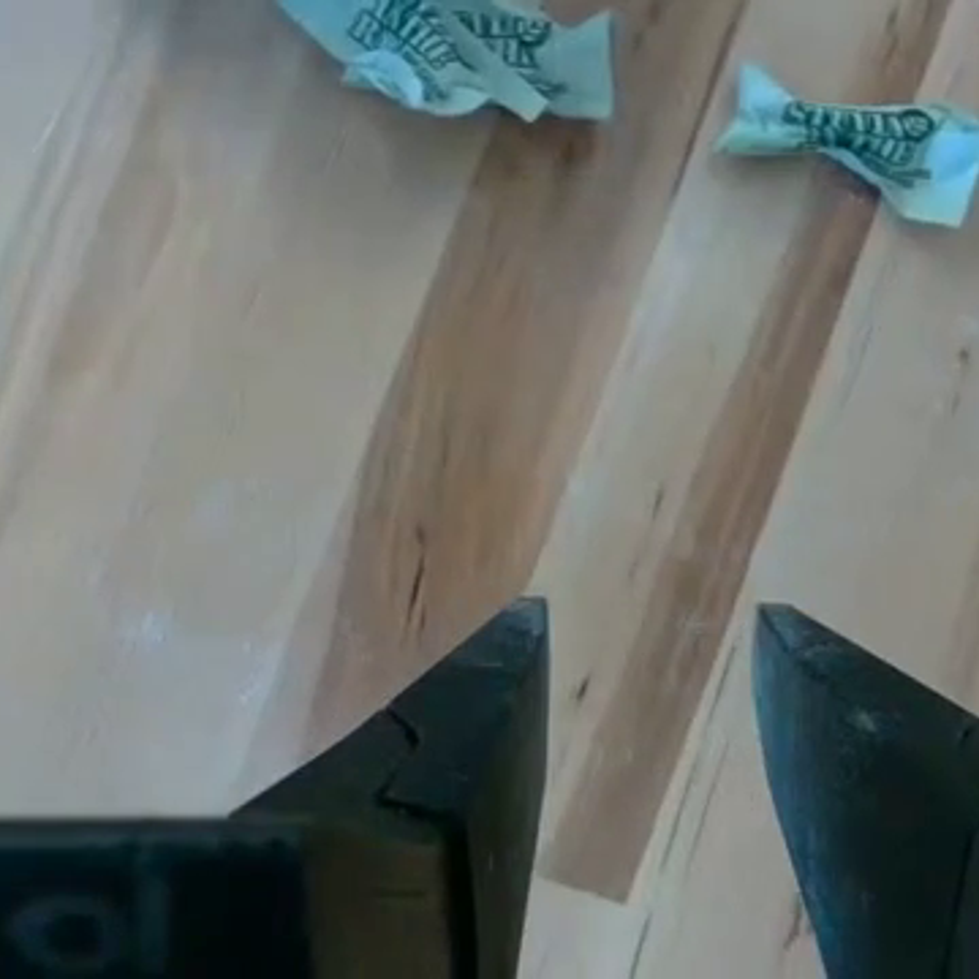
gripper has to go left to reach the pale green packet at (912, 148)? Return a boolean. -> False
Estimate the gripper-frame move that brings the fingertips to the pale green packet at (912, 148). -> Right by 6.3 cm; up by 6.2 cm; forward by 11.3 cm
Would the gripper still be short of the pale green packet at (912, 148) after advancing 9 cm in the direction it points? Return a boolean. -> True
